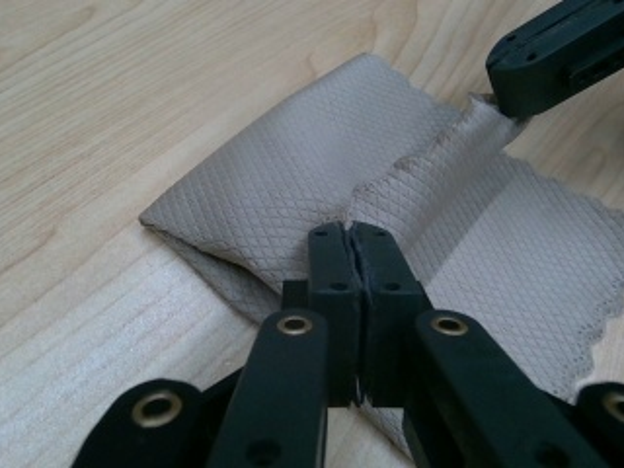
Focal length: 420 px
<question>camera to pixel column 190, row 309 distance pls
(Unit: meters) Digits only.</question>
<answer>0.13</answer>
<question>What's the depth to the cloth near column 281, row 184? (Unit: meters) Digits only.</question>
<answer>0.13</answer>
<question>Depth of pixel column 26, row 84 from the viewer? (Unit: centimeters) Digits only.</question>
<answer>17</answer>
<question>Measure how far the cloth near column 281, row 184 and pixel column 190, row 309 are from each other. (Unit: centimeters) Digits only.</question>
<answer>5</answer>
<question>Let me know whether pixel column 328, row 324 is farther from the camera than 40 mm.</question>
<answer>yes</answer>
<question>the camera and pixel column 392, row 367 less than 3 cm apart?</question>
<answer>no</answer>
